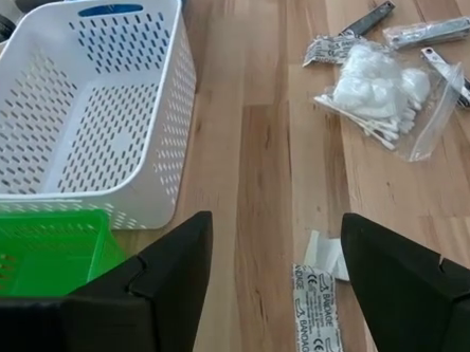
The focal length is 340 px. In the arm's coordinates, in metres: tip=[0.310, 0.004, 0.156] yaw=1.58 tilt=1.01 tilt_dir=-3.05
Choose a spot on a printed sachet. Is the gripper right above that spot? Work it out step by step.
Printed sachet: at (318, 314)
Spot straight below the gripper: (295, 337)
Error right in the picture ≈ 0.016 m
Error up in the picture ≈ 0.013 m
Picture right, in the arm's axes = (cos(yaw), sin(yaw)) = (cos(1.58), sin(1.58)) = (-0.009, 1.000)
Picture up, in the arm's axes = (-sin(yaw), cos(yaw)) = (-1.000, -0.009)
Move = error right × picture right + error up × picture up = 0.016 × (-0.009, 1.000) + 0.013 × (-1.000, -0.009) = (-0.013, 0.016) m
New position = tip + move = (0.310, 0.004) + (-0.013, 0.016) = (0.297, 0.020) m
Length of the move = √((-0.013)² + 0.016²) = 0.021 m
Lined up (within 0.02 m)? 0.021 ≥ 0.02, so no
